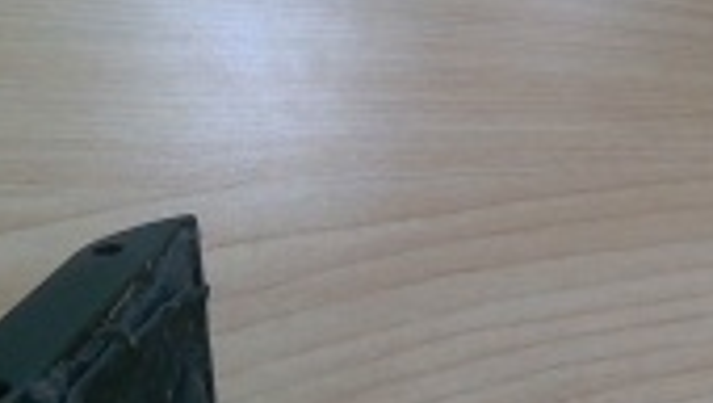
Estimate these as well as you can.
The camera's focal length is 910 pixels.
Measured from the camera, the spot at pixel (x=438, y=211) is 17.6 cm away.
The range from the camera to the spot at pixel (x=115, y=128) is 17.3 cm.
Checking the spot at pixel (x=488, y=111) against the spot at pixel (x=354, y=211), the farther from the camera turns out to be the spot at pixel (x=488, y=111).
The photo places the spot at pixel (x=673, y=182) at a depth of 20.1 cm.
